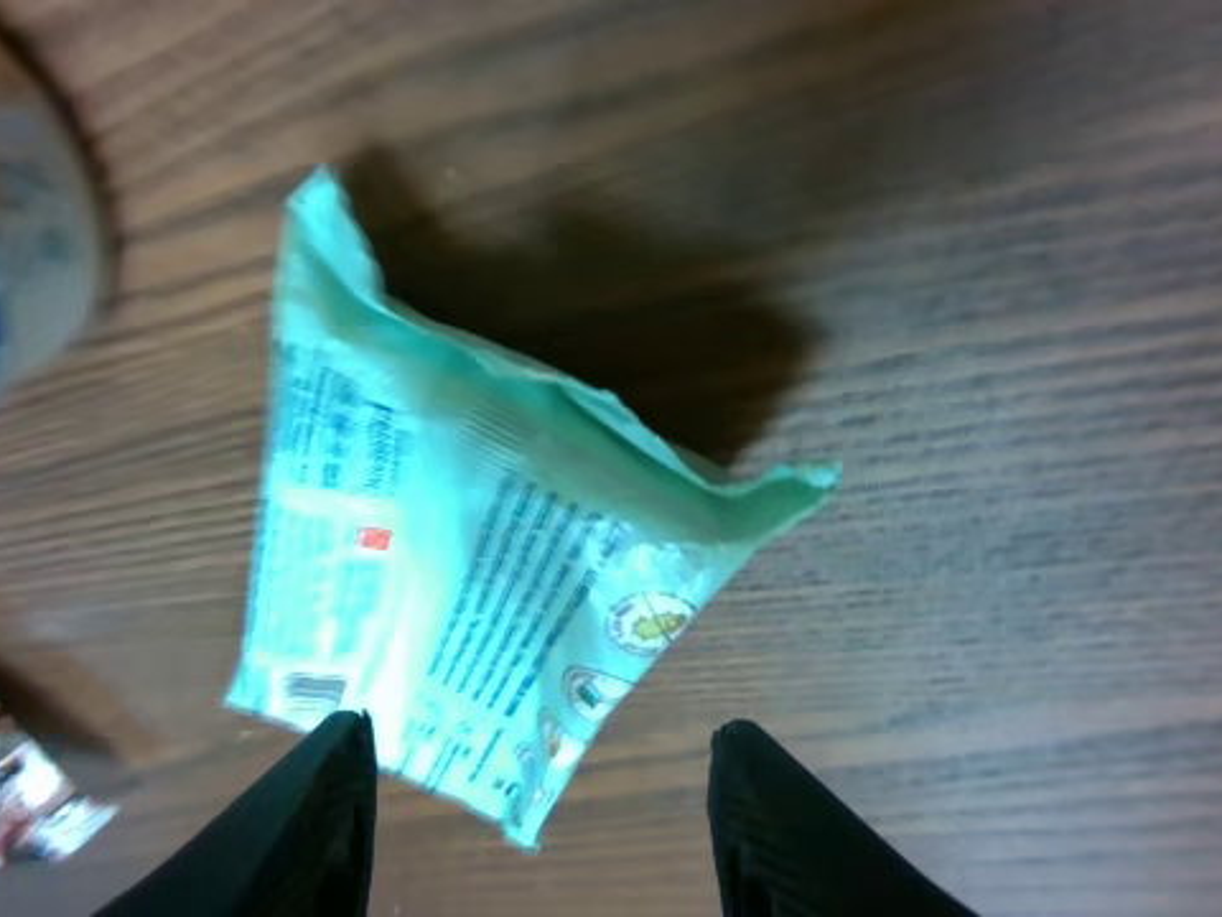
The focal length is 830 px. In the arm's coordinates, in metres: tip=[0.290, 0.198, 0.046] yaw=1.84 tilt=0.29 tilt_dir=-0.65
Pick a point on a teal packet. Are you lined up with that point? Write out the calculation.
Teal packet: pixel (502, 543)
Spot straight below the gripper: (592, 604)
Error right in the picture ~ -0.014 m
Error up in the picture ~ 0.007 m
Picture right, in the arm's axes = (cos(yaw), sin(yaw)) = (cos(1.84), sin(1.84)) = (-0.266, 0.964)
Picture up, in the arm's axes = (-sin(yaw), cos(yaw)) = (-0.964, -0.266)
Move = error right * picture right + error up * picture up = -0.014 * (-0.266, 0.964) + 0.007 * (-0.964, -0.266) = (-0.003, -0.015) m
New position = tip + move = (0.290, 0.198) + (-0.003, -0.015) = (0.287, 0.183) m
Distance to move = sqrt((-0.003)**2 + (-0.015)**2) = 0.015 m
Lined up (within 0.02 m)? 0.015 < 0.02, so yes
